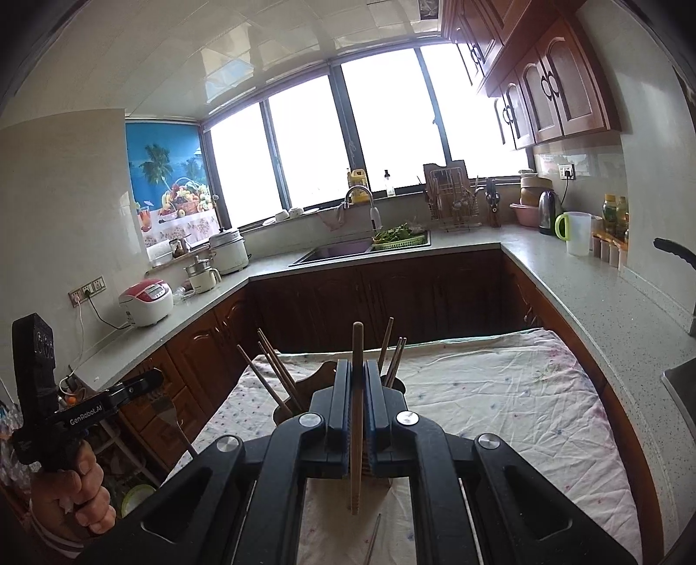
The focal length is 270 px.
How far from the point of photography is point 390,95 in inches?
61.44

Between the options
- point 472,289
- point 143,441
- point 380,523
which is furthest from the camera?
point 472,289

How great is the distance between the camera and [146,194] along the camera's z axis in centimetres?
141.7

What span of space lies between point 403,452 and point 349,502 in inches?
13.25

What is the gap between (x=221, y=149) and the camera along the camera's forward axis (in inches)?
79.47

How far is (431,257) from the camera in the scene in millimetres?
1242

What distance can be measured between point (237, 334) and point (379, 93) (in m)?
1.95

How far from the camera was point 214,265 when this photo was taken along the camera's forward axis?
178.3 centimetres

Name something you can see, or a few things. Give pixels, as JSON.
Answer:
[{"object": "chopstick", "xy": [357, 417]}]

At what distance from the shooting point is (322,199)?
203.9cm

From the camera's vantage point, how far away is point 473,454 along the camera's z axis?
62 mm

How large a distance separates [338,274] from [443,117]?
4.587 feet

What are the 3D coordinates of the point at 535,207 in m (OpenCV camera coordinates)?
(1.017, -0.510, 1.182)

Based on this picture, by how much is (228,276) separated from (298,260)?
54.1 centimetres

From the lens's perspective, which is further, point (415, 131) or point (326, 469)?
point (415, 131)

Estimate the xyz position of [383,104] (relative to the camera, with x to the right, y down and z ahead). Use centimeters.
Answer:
(21.9, -144.8, 160.7)

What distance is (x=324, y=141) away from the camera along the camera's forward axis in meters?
1.84
